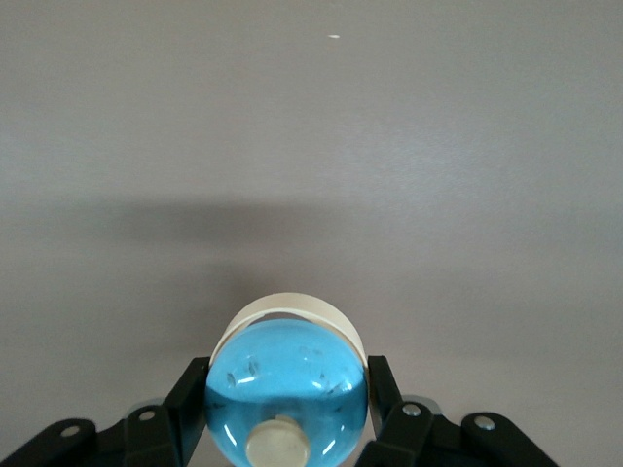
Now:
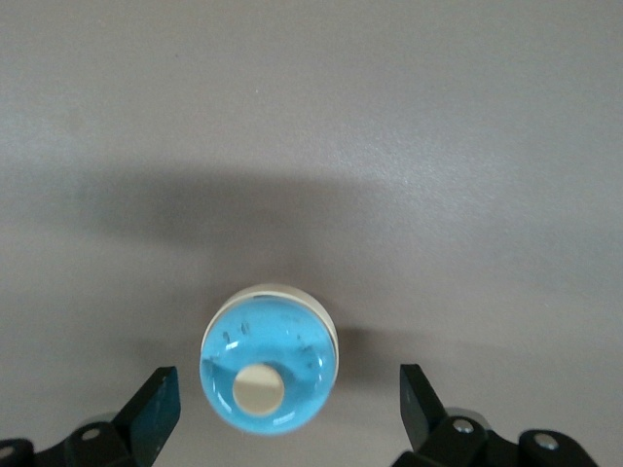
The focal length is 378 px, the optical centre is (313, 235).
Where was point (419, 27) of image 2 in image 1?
[442, 64]
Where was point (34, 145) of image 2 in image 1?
[200, 165]
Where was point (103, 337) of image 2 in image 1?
[253, 287]
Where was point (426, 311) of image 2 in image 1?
[466, 246]
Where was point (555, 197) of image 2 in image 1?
[540, 162]
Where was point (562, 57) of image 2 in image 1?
[534, 74]
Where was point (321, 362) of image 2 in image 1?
moved
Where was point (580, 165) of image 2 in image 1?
[554, 140]
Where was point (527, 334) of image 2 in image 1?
[533, 254]
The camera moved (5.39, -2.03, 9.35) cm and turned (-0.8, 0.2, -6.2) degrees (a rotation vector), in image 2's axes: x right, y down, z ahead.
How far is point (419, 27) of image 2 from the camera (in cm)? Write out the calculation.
In image 1: (442, 64)
Lens distortion: small
Corrected for the turn = (442, 64) rotated by (0.8, -0.2, 6.2) degrees = (459, 73)
Disparity in y = 73 - 27 = 46 px
Pixels from centre = 73 - 235 = -162 px
Depth = (focal length * move down - pixels from centre * move ahead) / disparity = (378 * (-2.03) - (-162) * 9.35) / 46 = (-767.34 - (-1514.7)) / 46 = 747.36 / 46 = 16.2 cm
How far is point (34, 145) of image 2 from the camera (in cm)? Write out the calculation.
In image 1: (200, 165)
Lens distortion: small
Corrected for the turn = (200, 165) rotated by (0.8, -0.2, 6.2) degrees = (207, 148)
Disparity in x = 207 - 34 = 173 px
Pixels from centre = 207 - 313 = -106 px
Depth = (focal length * move right - pixels from centre * move ahead) / disparity = (378 * 5.39 - (-106) * 9.35) / 173 = (2037.42 - (-991.1)) / 173 = 3028.52 / 173 = 17.5 cm
